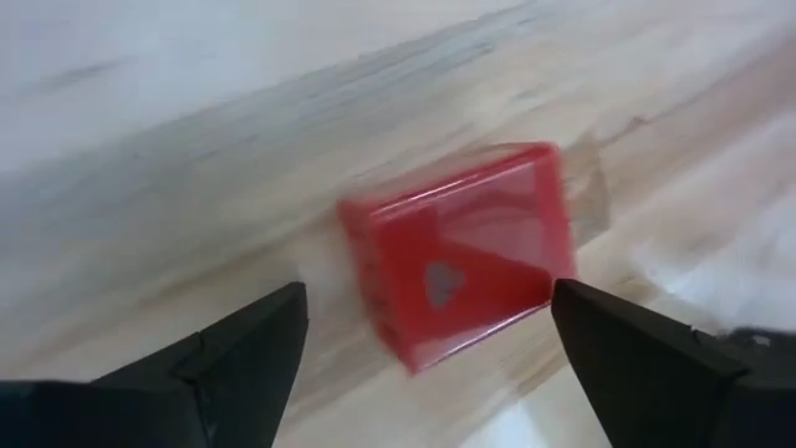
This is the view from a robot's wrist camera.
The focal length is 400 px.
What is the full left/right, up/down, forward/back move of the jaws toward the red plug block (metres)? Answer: Right by 0.005 meters, up by 0.019 meters and forward by 0.002 meters
